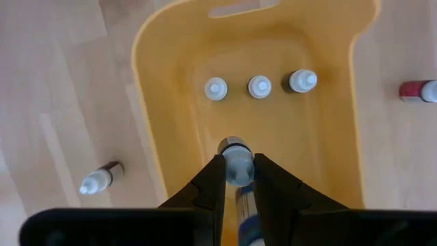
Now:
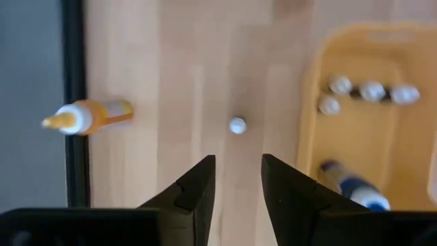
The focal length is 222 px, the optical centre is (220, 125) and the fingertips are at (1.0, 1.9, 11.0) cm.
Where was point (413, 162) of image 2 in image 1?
[344, 152]
